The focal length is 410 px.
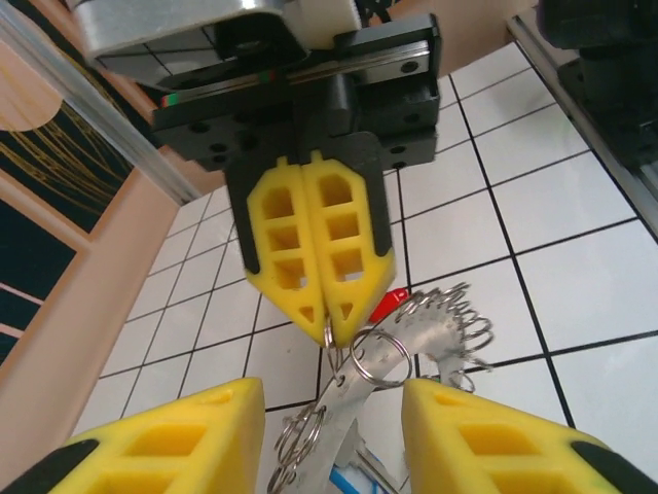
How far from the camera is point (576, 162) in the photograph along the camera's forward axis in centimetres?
39.4

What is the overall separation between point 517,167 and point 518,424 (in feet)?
1.370

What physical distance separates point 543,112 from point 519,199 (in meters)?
0.136

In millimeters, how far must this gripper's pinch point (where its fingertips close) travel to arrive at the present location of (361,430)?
271

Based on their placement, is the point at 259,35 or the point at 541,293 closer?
the point at 259,35

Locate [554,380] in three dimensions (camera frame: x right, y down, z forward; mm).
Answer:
(160, 92, 284)

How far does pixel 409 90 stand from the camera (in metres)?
0.149

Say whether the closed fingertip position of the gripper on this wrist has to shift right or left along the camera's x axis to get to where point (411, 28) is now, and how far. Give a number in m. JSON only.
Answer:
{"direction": "right", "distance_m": 0.026}

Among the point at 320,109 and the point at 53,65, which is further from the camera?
the point at 53,65

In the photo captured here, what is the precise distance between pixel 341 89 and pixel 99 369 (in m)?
0.658

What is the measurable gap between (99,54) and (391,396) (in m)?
0.324

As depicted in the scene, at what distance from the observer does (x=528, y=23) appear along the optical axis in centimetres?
60.7

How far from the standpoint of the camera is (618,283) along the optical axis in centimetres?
30.2

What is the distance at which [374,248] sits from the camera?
0.429 feet

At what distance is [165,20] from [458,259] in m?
0.360

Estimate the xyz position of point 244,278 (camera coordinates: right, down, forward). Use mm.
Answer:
(-117, 41, 574)

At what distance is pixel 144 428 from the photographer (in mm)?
69

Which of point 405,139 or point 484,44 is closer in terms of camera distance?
point 405,139

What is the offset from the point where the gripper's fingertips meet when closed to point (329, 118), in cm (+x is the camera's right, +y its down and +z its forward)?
(-0.1, -7.5, 3.4)

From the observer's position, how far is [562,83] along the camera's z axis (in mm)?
476

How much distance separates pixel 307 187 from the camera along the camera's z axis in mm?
132

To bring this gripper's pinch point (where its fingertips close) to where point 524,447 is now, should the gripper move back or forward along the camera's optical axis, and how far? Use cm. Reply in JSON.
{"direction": "back", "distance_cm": 2.7}

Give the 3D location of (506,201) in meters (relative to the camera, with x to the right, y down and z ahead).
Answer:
(0.181, -0.049, 0.409)

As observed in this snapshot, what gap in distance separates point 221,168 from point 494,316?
0.262m

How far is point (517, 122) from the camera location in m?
0.476

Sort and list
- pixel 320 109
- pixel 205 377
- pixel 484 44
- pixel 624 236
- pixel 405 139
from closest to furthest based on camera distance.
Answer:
1. pixel 320 109
2. pixel 405 139
3. pixel 624 236
4. pixel 205 377
5. pixel 484 44

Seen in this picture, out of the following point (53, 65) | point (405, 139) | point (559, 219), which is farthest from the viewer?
point (53, 65)
